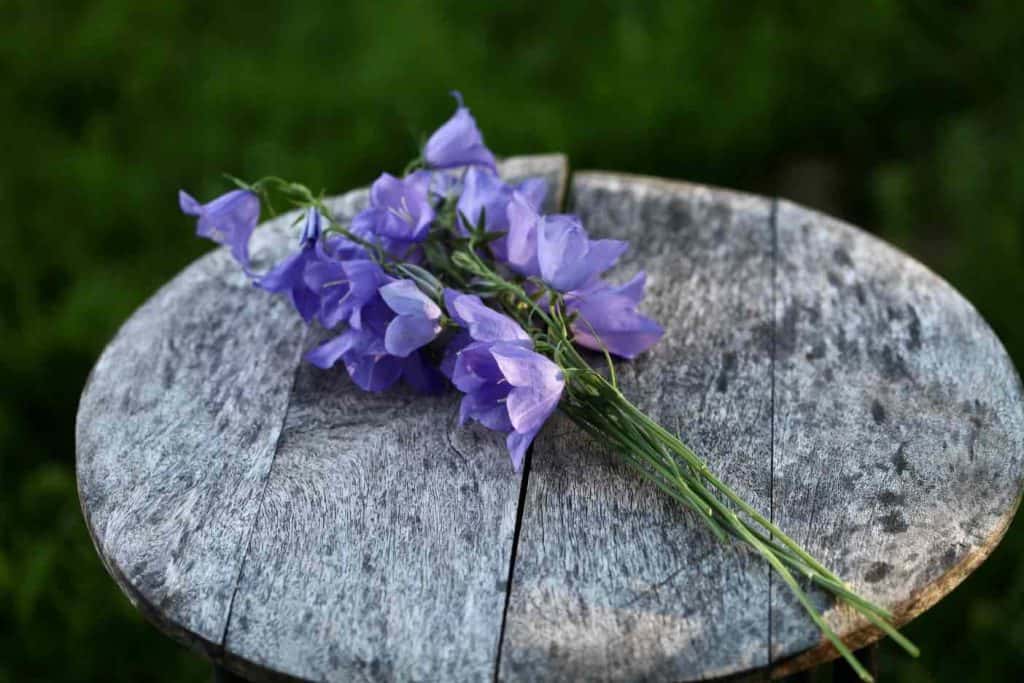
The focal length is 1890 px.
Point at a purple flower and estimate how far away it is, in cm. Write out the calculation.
Location: (500, 374)
Edge pixels: (451, 290), (532, 439)
Apparent span = √((532 − 451)² + (439 − 290)²) = 170 px
True span ≈ 5.3 cm
Depth = focal length × true span ÷ apparent span = 1890 × 5.3 ÷ 170 = 58.9 cm
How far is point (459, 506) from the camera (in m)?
0.586
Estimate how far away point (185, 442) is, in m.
0.619
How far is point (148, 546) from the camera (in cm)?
57.7
